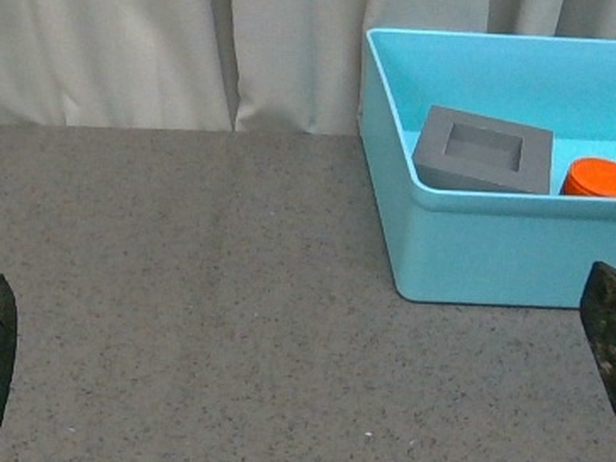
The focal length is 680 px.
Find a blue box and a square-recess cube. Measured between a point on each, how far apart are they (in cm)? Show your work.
Blue box: pixel (462, 245), depth ~ 42.8 cm
Square-recess cube: pixel (467, 152), depth ~ 48.5 cm
Gap across the image ~ 6.5 cm
Depth gap = 48.5 - 42.8 = 5.7 cm
Total distance = sqrt(gap across the image**2 + depth gap**2) = sqrt(6.5**2 + 5.7**2) = 8.6 cm
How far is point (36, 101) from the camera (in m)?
0.65
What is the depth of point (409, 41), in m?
0.60
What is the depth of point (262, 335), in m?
0.44
